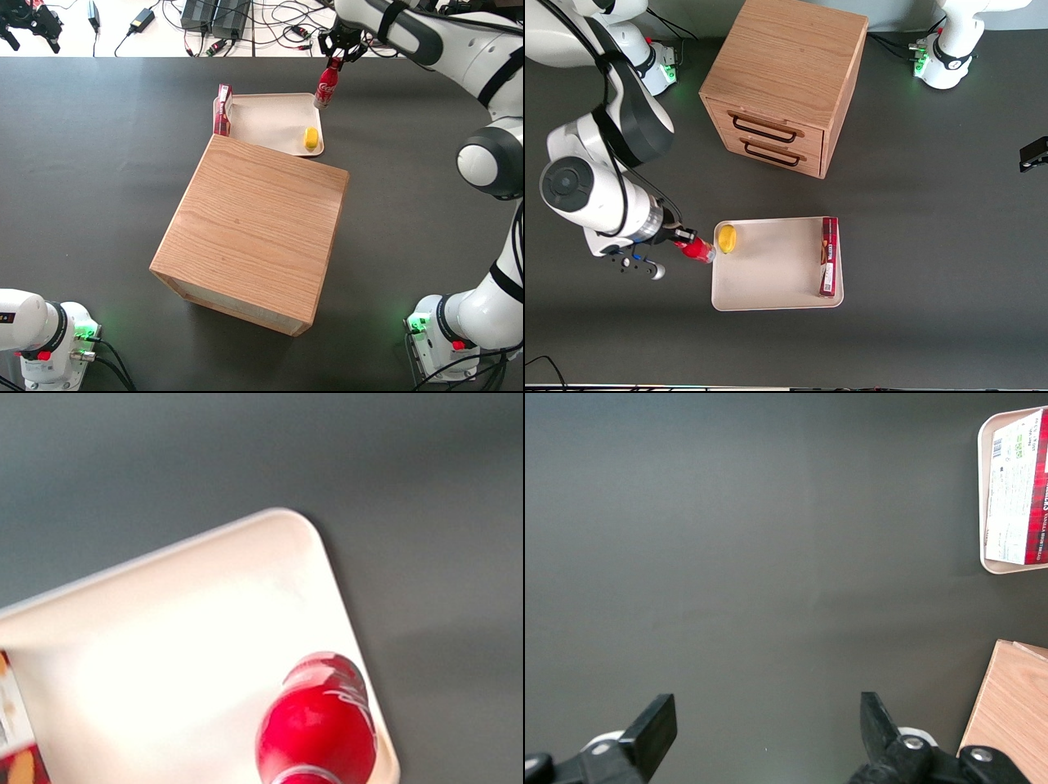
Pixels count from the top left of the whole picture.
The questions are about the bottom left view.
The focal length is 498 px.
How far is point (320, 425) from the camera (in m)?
0.393
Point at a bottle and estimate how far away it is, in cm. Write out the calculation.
Location: (315, 733)
Edge pixels: (258, 767), (372, 770)
Span in pixels = sqrt((372 - 258)^2 + (770 - 767)^2) = 114 px
Actual span ≈ 4.2 cm
Depth = focal length * actual span / span in pixels = 498 * 4.2 / 114 = 18.3 cm
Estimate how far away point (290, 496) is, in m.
0.403
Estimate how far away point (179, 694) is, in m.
0.435
